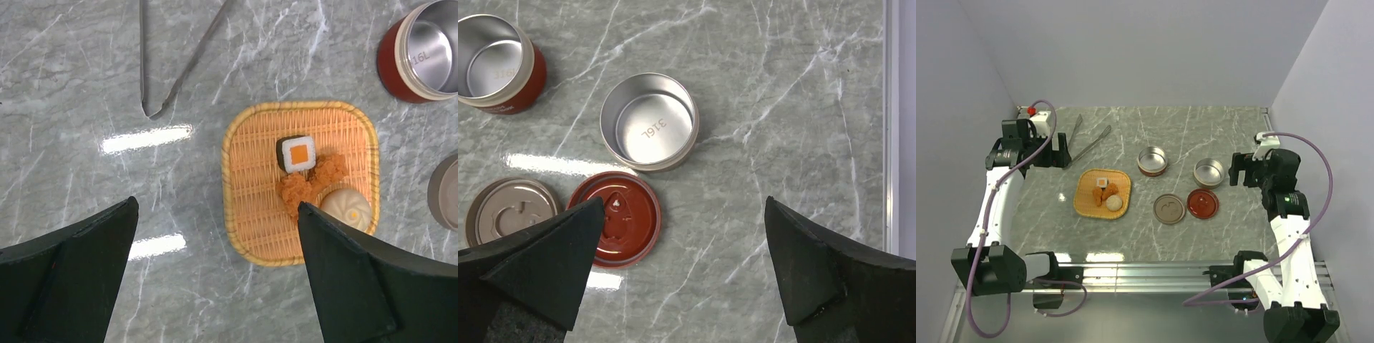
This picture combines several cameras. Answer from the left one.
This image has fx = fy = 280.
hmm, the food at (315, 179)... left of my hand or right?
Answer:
The answer is right.
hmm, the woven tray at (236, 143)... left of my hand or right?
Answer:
The answer is right.
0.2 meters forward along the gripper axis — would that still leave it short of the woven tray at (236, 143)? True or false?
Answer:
False.
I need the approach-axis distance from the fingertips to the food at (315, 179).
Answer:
0.130 meters ahead.
